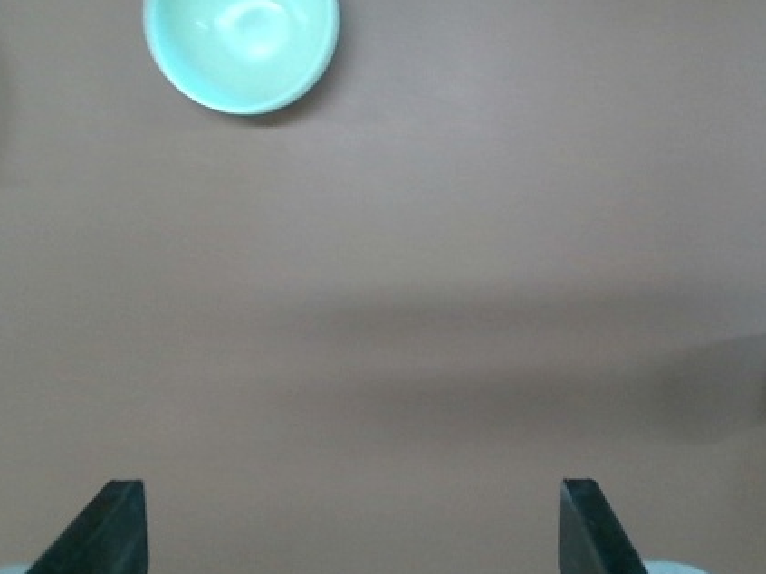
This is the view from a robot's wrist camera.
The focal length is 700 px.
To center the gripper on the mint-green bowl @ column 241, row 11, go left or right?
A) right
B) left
B) left
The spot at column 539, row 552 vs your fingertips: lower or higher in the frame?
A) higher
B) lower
B) lower
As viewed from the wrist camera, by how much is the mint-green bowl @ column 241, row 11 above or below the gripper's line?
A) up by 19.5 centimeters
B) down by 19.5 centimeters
A) up by 19.5 centimeters
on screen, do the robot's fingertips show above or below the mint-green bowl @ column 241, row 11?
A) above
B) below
B) below
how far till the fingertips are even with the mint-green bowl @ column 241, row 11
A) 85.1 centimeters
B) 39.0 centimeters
B) 39.0 centimeters
